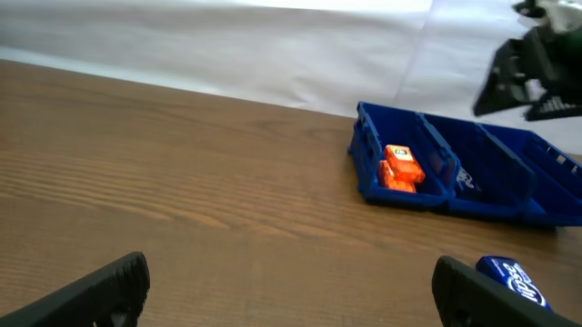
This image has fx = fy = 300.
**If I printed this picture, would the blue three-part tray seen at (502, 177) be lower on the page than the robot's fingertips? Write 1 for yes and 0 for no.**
0

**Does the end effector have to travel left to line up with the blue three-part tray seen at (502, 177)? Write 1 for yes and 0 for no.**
0

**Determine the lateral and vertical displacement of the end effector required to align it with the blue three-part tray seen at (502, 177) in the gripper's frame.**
right by 27.9 centimetres; down by 12.1 centimetres

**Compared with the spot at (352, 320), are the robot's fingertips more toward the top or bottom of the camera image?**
top

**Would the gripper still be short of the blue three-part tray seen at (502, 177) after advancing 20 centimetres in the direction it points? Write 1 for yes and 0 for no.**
1

